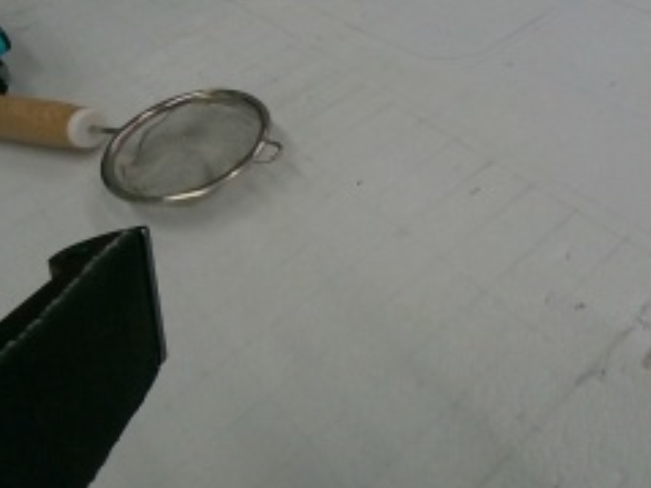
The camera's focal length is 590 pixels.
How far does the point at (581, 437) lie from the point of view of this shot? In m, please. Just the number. 0.147
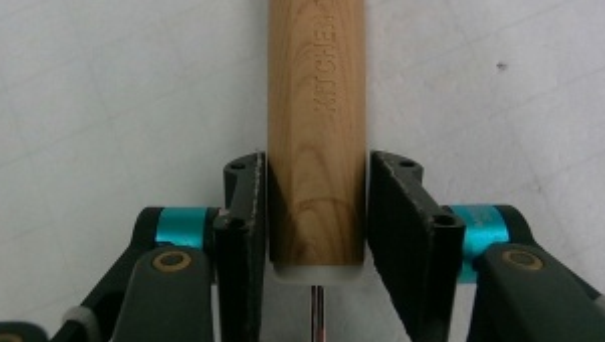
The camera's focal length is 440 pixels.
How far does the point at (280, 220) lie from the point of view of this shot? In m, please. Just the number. 0.081
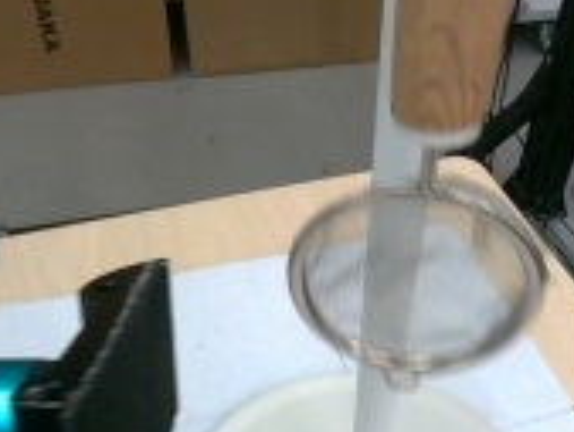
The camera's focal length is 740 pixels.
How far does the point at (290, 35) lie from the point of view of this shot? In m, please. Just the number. 1.969
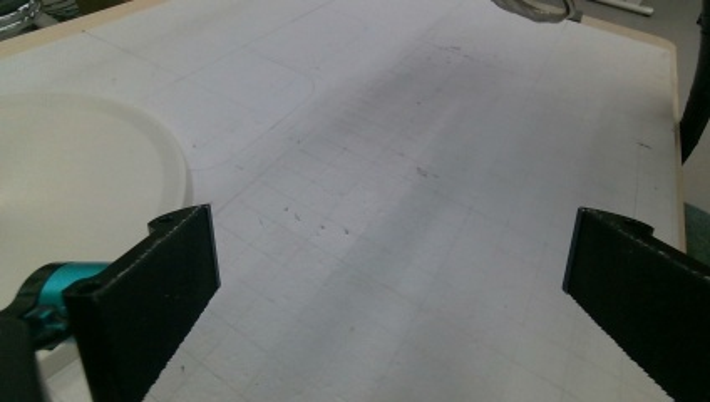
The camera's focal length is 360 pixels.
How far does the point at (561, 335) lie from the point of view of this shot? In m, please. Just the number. 0.183
